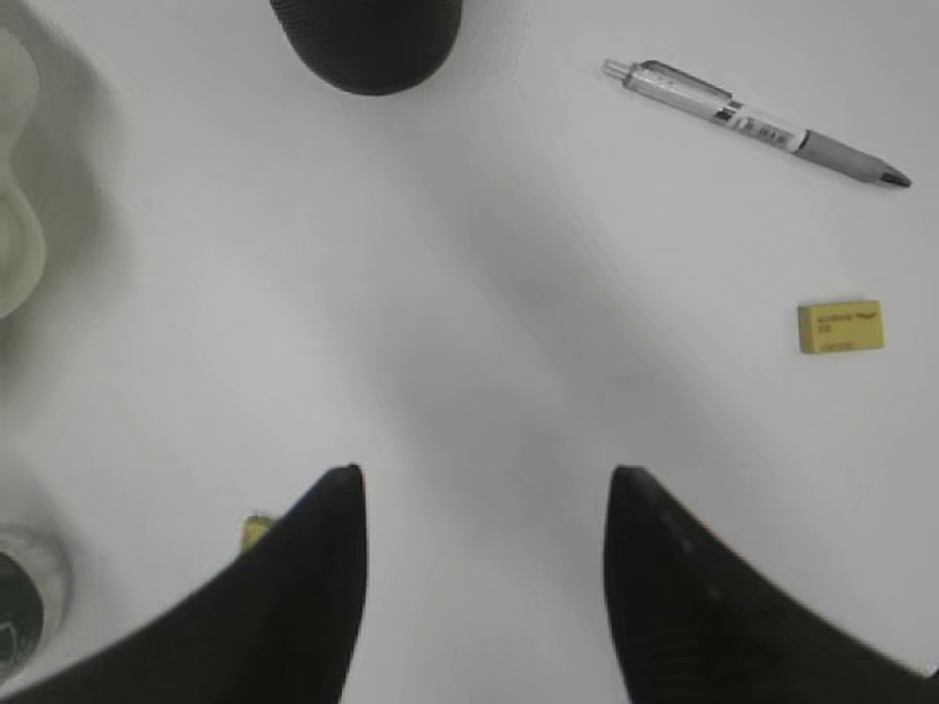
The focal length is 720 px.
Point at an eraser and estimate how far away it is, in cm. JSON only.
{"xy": [839, 327], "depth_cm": 31.6}
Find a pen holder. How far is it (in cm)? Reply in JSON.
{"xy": [368, 35], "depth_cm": 25.7}
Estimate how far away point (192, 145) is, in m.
0.31
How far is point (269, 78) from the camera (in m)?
0.31
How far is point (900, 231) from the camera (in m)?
0.33
